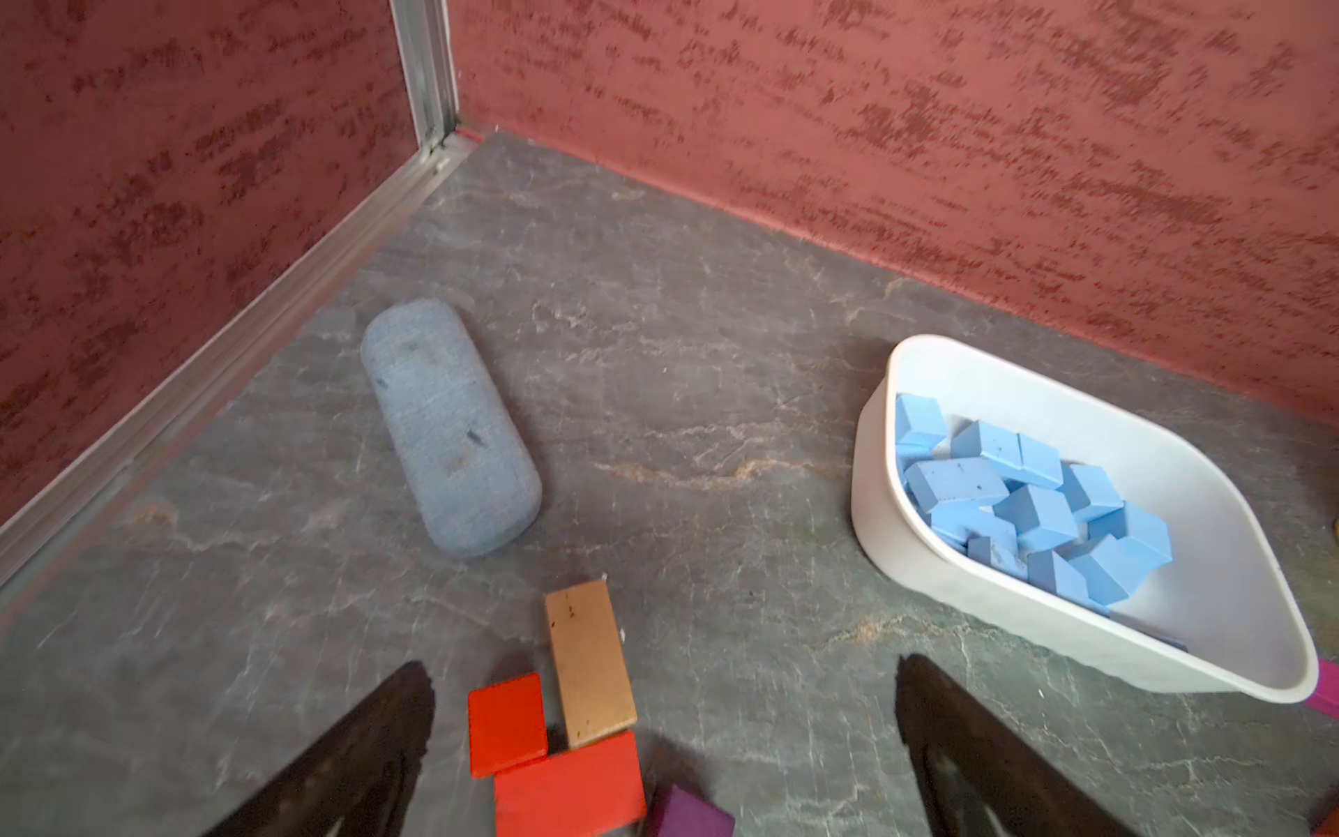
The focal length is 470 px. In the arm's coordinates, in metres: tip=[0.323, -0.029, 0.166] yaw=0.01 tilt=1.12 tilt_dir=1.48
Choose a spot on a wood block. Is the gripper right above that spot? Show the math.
Wood block: pixel (590, 660)
Where the gripper would land: (599, 736)
Error right in the picture ≈ -0.007 m
Error up in the picture ≈ 0.027 m
Picture right, in the arm's axes = (cos(yaw), sin(yaw)) = (cos(0.01), sin(0.01)) = (1.000, 0.010)
Picture up, in the arm's axes = (-sin(yaw), cos(yaw)) = (-0.010, 1.000)
Move = error right * picture right + error up * picture up = -0.007 * (1.000, 0.010) + 0.027 * (-0.010, 1.000) = (-0.007, 0.027) m
Goal = tip + move = (0.323, -0.029) + (-0.007, 0.027) = (0.316, -0.002) m
Length of the move = sqrt((-0.007)^2 + 0.027^2) = 0.028 m
Lined up (within 0.02 m)? 0.028 >= 0.02, so no
